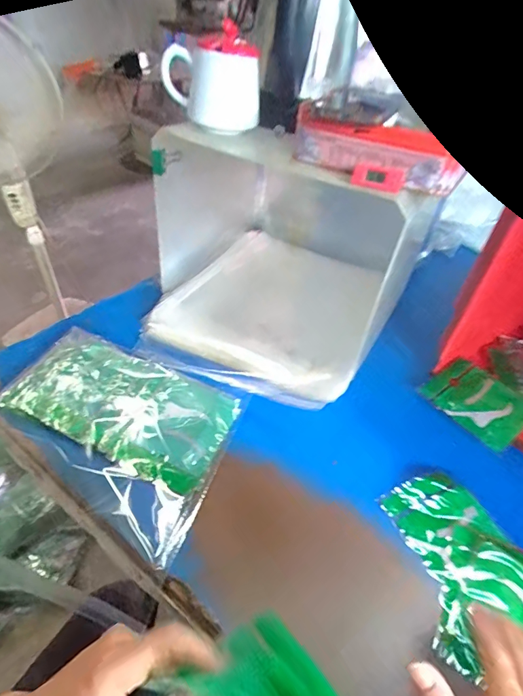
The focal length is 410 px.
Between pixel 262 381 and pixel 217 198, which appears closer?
pixel 262 381

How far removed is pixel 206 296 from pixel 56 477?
36.5cm

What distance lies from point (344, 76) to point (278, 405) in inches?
18.94

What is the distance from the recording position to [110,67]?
6.626 feet

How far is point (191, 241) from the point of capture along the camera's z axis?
2.379 feet

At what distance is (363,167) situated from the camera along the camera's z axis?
1.474 feet

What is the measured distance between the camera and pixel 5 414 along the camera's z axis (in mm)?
523

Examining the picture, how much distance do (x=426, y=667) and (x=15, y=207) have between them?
1396 mm

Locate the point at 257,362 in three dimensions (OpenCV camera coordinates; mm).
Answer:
(-7, 22, 623)

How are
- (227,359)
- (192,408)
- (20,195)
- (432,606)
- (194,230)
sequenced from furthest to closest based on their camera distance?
(20,195)
(194,230)
(227,359)
(192,408)
(432,606)

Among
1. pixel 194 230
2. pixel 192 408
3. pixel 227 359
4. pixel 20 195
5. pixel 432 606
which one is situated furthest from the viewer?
pixel 20 195

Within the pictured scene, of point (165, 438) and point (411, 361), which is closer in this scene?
point (165, 438)

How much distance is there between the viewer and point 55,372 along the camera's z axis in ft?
1.82

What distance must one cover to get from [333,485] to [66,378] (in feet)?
1.23

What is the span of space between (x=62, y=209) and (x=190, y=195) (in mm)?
1622

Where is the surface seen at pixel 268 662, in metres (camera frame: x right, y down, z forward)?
(0.005, 0.203, 0.266)

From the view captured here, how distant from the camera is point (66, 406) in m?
0.52

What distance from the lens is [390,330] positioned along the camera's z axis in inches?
27.20

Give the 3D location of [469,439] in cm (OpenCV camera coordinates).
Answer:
(27.6, 12.2, 54.7)

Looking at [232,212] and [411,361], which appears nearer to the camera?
[411,361]

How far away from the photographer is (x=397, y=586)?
418 mm

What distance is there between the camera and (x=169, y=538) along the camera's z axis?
0.43 meters

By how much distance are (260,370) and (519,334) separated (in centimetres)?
45.0
